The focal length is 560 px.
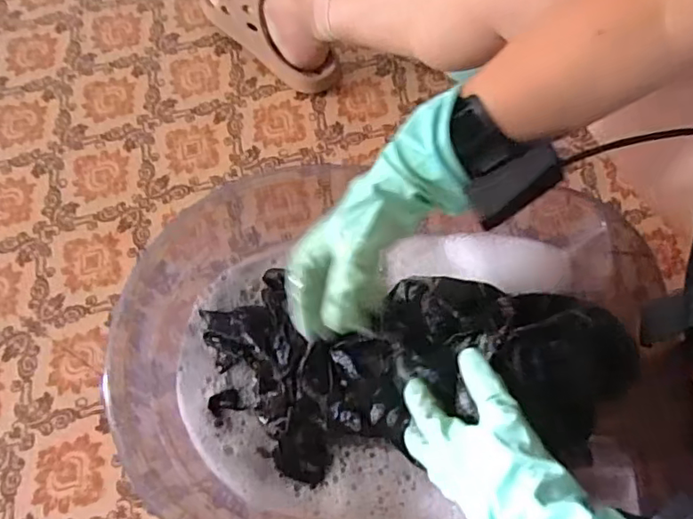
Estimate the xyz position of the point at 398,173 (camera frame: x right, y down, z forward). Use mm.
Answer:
(39, -65, 423)

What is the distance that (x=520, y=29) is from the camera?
1.669 feet

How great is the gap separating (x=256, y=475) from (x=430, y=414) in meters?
0.216

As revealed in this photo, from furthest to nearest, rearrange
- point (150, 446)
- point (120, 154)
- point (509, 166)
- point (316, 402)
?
1. point (120, 154)
2. point (150, 446)
3. point (316, 402)
4. point (509, 166)

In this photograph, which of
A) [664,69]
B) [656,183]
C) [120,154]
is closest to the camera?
[664,69]

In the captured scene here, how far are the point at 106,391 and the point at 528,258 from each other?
502mm

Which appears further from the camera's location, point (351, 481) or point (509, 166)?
point (351, 481)

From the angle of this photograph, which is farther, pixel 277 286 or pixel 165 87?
pixel 165 87

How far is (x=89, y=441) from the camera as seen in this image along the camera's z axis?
624mm

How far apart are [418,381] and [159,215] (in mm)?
420

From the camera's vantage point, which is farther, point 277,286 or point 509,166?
point 277,286

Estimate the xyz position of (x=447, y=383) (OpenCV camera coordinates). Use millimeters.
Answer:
(92, 114, 516)

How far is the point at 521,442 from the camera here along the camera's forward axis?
15.03 inches

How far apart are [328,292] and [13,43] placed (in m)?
0.707

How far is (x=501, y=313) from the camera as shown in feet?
1.716

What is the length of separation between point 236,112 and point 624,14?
567 millimetres

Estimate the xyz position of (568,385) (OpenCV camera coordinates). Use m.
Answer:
(0.178, 0.101, 0.453)

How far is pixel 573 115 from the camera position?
0.384 metres

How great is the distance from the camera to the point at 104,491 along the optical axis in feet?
1.997

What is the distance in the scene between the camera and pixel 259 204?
0.744 m

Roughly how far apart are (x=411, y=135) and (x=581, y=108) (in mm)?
117

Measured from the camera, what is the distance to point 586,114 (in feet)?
1.257

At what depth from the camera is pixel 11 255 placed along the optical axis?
0.708 m
